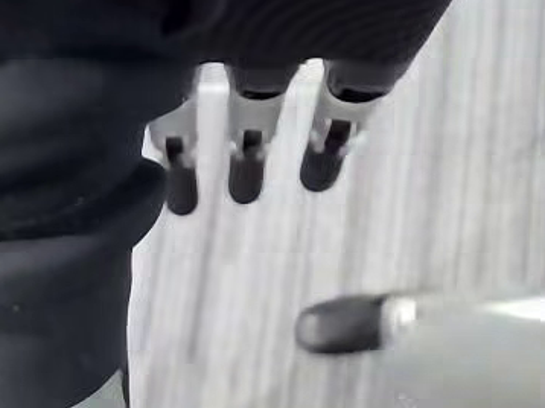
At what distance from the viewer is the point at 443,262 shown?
583 millimetres

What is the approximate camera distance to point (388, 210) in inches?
23.98

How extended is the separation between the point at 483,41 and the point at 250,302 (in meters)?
0.462

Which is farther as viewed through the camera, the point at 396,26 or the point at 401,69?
the point at 401,69

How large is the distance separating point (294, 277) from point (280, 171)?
14.9 cm

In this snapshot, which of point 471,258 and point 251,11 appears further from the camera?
point 471,258

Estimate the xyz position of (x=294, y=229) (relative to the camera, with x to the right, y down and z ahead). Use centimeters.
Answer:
(2.8, 3.5, 62.0)

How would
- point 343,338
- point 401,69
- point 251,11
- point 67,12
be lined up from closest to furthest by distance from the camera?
point 67,12, point 251,11, point 401,69, point 343,338

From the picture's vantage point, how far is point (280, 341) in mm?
584

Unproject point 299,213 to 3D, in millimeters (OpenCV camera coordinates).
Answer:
(35, 14, 625)

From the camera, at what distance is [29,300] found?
58 mm

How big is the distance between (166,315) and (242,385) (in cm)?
14.2

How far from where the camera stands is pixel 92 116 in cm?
5.2

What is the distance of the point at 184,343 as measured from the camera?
603 mm

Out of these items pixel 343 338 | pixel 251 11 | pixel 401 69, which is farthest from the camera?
pixel 343 338

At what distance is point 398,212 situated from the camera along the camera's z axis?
0.607 metres

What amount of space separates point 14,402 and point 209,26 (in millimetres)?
62

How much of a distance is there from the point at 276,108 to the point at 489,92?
0.564 m

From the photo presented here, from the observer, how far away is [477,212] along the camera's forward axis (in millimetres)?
595

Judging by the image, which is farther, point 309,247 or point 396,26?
point 309,247

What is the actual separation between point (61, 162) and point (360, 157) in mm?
600

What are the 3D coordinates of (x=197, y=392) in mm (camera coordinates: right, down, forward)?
(-100, 250, 584)

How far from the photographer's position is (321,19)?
78mm
